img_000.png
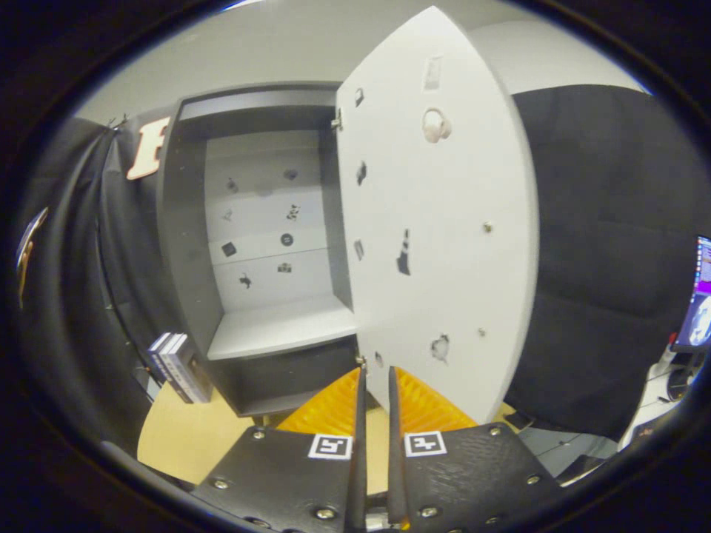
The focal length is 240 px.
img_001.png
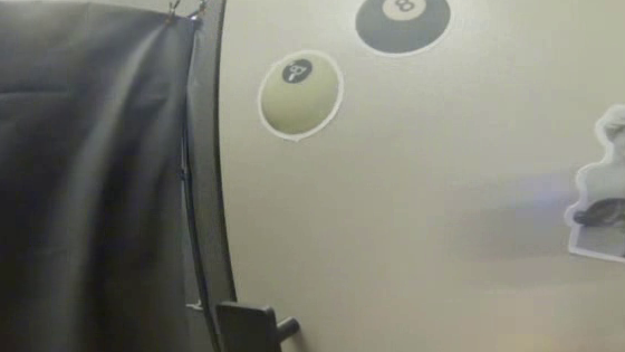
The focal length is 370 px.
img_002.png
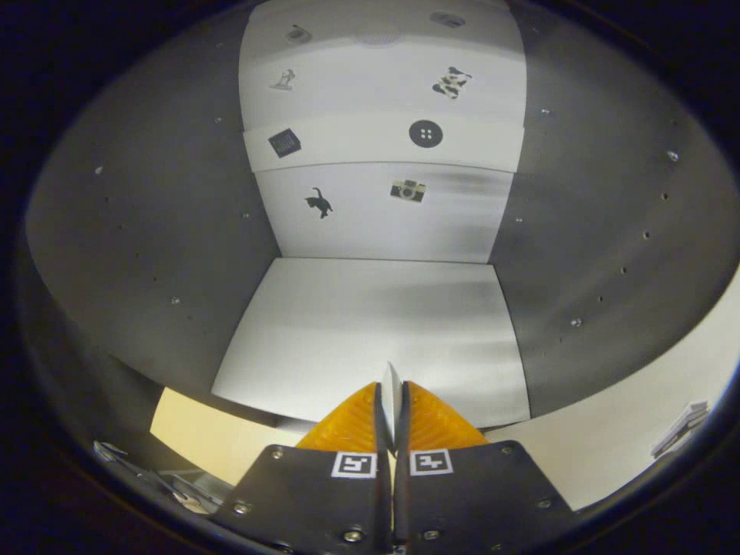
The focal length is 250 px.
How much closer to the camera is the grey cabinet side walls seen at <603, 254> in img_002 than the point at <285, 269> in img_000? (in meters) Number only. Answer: 0.649
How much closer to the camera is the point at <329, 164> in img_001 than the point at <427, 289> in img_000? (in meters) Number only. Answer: 0.107
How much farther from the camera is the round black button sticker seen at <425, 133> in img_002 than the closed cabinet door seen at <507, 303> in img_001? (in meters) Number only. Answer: 0.157
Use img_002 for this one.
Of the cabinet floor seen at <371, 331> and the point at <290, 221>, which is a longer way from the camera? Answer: point at <290, 221>
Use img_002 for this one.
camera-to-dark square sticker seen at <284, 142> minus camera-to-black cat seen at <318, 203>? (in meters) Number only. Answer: -0.074
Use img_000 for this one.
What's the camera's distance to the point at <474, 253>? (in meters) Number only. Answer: 0.209
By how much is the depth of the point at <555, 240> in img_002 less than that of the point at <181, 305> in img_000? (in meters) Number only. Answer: 0.214
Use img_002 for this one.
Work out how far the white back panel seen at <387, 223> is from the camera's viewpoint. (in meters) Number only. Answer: 0.400
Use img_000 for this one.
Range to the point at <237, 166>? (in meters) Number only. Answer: 0.672
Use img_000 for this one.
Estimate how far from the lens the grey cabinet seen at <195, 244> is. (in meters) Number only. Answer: 0.560
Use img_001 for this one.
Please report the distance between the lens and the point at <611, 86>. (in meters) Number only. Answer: 0.112
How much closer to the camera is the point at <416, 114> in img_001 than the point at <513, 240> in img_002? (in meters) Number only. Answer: 0.157
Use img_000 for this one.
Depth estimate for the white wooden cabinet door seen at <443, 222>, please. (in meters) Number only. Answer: 0.241
